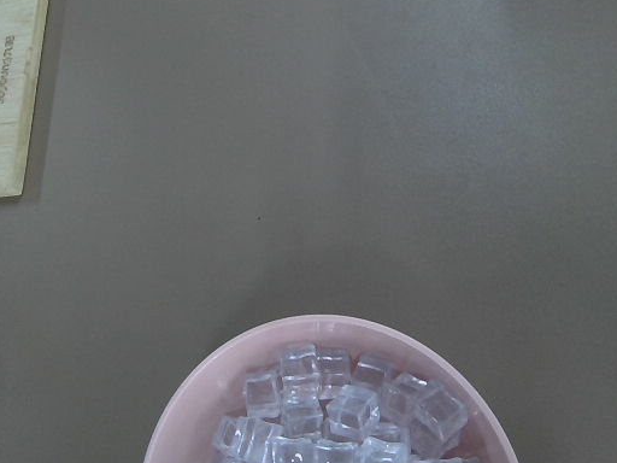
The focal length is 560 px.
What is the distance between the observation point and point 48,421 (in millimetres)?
435

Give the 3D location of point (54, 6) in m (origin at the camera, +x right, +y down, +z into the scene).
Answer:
(-0.248, -0.220, 0.547)

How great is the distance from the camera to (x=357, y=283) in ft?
1.295

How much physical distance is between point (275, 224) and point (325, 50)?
0.148 meters

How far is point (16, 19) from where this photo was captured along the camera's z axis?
53.5 centimetres

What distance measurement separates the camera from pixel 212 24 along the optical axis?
487 millimetres

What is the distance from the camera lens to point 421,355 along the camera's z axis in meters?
0.281

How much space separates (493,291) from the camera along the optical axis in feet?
1.208

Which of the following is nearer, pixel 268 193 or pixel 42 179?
pixel 268 193

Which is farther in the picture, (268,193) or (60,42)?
(60,42)

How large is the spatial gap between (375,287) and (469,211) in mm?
83

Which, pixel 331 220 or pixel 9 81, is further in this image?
pixel 9 81

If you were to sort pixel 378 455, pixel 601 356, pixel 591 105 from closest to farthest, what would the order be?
pixel 378 455, pixel 601 356, pixel 591 105

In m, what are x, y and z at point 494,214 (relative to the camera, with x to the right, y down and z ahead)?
(0.127, -0.012, 0.380)

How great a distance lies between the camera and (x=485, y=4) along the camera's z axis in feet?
1.382

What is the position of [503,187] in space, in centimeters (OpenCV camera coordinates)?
(13.3, -3.0, 38.3)

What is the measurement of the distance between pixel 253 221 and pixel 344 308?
0.323 ft

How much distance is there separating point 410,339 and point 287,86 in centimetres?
25.2

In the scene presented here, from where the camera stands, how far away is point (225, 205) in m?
0.439

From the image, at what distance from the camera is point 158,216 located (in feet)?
1.489

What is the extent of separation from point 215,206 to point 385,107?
0.152m

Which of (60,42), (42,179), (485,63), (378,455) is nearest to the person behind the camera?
(378,455)

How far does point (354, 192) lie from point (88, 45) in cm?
30.1
